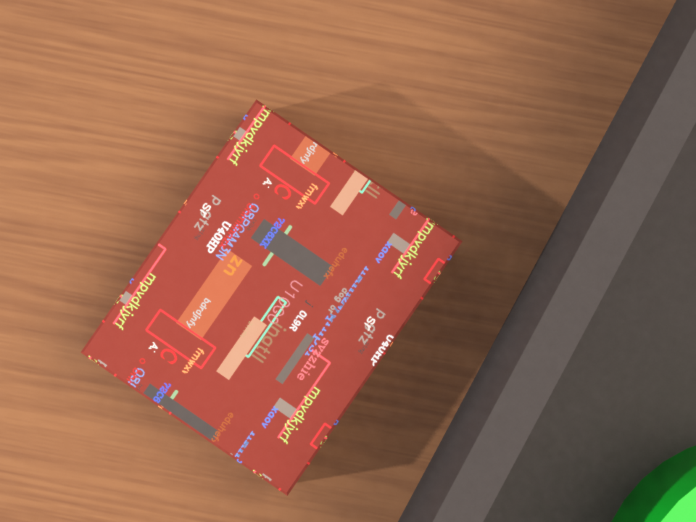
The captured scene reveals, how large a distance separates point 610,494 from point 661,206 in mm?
91

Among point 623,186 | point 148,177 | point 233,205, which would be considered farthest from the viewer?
point 148,177

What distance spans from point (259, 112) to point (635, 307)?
13.2cm

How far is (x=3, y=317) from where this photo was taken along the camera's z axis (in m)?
0.44

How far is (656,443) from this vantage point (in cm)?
43.5

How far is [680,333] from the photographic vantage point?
1.431 feet

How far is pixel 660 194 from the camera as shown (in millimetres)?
438

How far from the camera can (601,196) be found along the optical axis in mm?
375

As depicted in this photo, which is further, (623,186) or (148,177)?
(148,177)

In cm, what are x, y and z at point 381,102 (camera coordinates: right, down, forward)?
(1.1, -5.0, 44.1)

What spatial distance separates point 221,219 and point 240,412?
57 mm

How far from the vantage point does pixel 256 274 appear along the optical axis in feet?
1.35

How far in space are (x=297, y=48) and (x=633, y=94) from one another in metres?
0.10

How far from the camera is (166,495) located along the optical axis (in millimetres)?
437

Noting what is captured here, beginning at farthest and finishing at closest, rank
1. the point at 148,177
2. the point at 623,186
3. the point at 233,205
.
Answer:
1. the point at 148,177
2. the point at 233,205
3. the point at 623,186

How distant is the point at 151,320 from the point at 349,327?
2.29 inches

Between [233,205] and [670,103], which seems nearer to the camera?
[670,103]

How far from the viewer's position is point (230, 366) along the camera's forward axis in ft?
1.35

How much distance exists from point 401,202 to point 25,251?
12.1cm

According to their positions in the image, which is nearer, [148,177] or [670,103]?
[670,103]

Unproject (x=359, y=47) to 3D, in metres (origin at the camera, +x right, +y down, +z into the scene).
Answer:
(0.004, -0.067, 0.442)

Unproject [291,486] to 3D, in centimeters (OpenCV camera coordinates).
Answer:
(-1.7, 6.6, 40.9)

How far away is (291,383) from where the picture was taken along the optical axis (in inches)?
16.14
